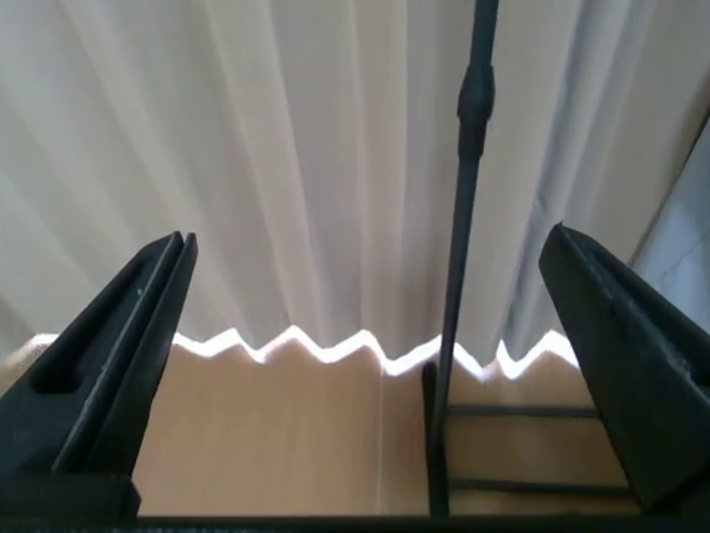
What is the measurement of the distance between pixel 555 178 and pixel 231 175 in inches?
22.18

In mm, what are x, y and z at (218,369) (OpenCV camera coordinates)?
(-366, 273, 1273)

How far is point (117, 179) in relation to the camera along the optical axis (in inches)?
34.53

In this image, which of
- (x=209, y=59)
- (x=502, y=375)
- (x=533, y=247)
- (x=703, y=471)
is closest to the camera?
(x=703, y=471)

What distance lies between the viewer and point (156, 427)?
3.849 ft

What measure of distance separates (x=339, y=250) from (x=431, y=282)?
20.9cm

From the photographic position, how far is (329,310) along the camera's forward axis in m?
1.14

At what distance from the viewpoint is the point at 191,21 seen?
67.6 centimetres

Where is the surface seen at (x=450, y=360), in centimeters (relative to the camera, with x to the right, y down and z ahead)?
(16.2, 16.1, 84.0)

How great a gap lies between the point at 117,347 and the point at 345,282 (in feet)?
3.15

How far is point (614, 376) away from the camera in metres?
0.14

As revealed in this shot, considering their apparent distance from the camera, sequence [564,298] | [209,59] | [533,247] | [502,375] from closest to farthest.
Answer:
[564,298], [209,59], [533,247], [502,375]

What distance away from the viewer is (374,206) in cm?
92.4

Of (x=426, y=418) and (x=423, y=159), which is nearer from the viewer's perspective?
(x=423, y=159)

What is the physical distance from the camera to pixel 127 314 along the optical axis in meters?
0.14

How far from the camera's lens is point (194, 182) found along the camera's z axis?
2.879 feet

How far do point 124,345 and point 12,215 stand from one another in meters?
1.06

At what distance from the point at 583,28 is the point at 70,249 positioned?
1.04m

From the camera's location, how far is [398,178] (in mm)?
826

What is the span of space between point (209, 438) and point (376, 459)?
1.324 ft

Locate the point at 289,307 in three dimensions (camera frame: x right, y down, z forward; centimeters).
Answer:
(-16.8, 10.2, 121.7)

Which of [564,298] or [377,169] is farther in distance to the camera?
[377,169]

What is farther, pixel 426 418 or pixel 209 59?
pixel 426 418
